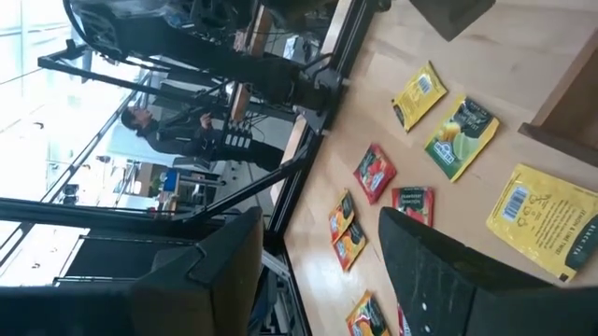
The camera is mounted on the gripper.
<question>Along the line the hand is pointing, how far ahead of the fingertips does the red sachet at (375, 173) lie?
A) 66.4 centimetres
B) 32.0 centimetres</question>
<answer>B) 32.0 centimetres</answer>
<question>Please estimate the fingertips' distance from the yellow sachet at (543, 219).
A) 22.1 centimetres
B) 13.4 centimetres</question>
<answer>A) 22.1 centimetres</answer>
<question>Does the end effector need a leftward or rightward shift to align with the red sachet at (375, 173)?
A) left
B) right</question>
<answer>B) right</answer>
